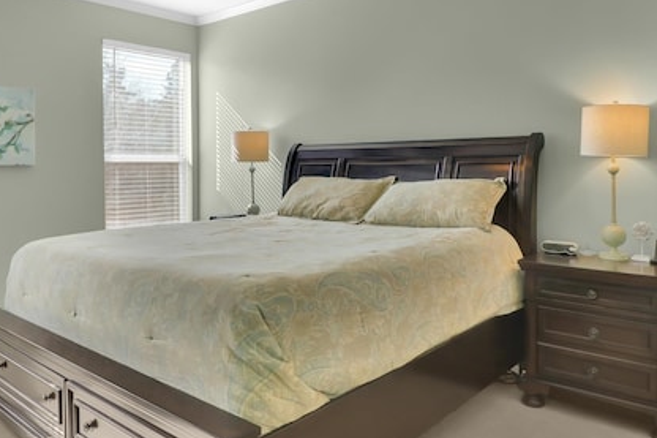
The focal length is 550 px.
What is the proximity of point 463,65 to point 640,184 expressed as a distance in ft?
4.46

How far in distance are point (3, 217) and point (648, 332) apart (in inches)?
178

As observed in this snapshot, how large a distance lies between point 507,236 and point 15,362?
101 inches

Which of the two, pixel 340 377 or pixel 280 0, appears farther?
pixel 280 0

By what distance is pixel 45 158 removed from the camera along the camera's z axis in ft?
15.2

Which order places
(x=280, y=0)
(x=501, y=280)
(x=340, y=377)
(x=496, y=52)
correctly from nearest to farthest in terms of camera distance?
(x=340, y=377)
(x=501, y=280)
(x=496, y=52)
(x=280, y=0)

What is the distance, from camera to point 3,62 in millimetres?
4331

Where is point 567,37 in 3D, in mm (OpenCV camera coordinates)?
(1427, -1081, 3110)

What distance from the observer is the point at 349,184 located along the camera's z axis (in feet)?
12.6

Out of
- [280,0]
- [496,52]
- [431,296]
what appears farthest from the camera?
[280,0]

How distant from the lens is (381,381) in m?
2.07

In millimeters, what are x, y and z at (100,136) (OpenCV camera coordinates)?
(-2047, -748, 4982)

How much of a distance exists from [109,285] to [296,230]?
1.27m

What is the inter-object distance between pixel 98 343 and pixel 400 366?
46.4 inches

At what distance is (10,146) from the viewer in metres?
4.40

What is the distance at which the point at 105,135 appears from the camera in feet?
16.6

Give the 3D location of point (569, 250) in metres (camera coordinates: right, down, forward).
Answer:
(1.34, 0.17, 2.97)

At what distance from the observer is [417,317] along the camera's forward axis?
2243mm

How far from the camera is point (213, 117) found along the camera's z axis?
18.2 feet

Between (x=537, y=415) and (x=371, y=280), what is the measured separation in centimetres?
135

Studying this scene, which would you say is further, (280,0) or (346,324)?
(280,0)

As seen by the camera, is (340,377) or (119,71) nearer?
(340,377)

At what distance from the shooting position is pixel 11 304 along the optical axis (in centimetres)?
289
